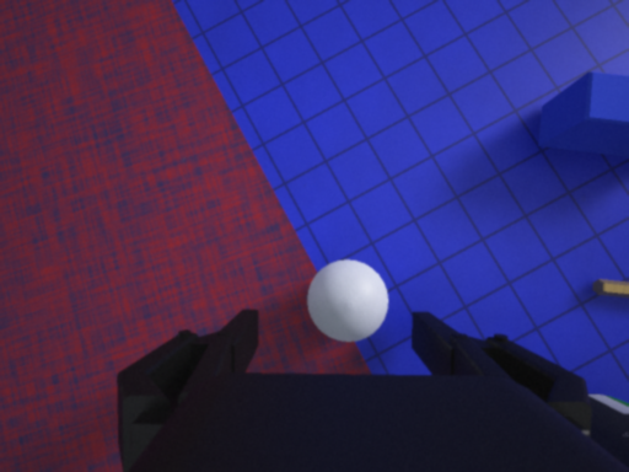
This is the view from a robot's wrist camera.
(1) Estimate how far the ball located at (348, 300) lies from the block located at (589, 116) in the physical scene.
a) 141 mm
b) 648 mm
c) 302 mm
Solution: a) 141 mm
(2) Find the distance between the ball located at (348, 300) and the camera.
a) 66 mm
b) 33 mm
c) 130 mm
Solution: c) 130 mm
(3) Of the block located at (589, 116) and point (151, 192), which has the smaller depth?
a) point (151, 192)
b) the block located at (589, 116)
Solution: b) the block located at (589, 116)
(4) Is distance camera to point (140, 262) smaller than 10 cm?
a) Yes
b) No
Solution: b) No
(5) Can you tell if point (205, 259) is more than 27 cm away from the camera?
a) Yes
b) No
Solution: b) No
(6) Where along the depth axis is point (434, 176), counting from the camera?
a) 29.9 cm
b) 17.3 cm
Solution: b) 17.3 cm
